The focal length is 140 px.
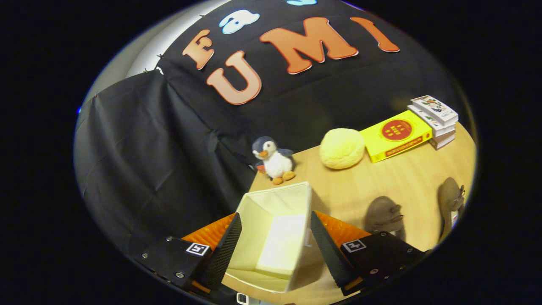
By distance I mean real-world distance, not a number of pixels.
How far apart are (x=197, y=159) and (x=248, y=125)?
44.3 cm

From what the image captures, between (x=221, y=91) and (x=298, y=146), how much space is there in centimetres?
59.9

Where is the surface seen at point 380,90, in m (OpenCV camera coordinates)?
(0.505, -0.373, 0.440)

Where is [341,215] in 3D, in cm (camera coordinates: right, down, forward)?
(18.5, 18.4, 32.3)

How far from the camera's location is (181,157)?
2.544 feet

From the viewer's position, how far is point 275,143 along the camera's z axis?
55.3 cm

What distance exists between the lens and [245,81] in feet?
2.012

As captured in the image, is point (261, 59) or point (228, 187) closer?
point (261, 59)

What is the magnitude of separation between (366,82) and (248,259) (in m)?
0.890

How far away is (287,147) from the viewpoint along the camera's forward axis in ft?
2.772

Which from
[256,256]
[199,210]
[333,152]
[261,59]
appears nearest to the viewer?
[256,256]

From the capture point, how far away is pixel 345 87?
19.91 inches

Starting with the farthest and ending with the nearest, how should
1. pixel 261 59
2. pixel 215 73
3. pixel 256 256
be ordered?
pixel 215 73, pixel 261 59, pixel 256 256

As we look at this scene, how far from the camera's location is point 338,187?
1.357 ft

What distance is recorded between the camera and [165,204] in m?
0.602

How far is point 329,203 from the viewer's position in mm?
384

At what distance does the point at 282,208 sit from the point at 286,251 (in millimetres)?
146

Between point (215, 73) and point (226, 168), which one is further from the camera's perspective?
point (226, 168)

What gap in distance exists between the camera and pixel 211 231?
96 mm

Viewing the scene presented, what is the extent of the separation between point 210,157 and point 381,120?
1067 mm

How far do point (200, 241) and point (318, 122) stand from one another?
0.717 m

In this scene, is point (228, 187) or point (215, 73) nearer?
point (215, 73)

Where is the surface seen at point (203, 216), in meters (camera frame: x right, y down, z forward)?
(-0.476, 0.450, 0.765)
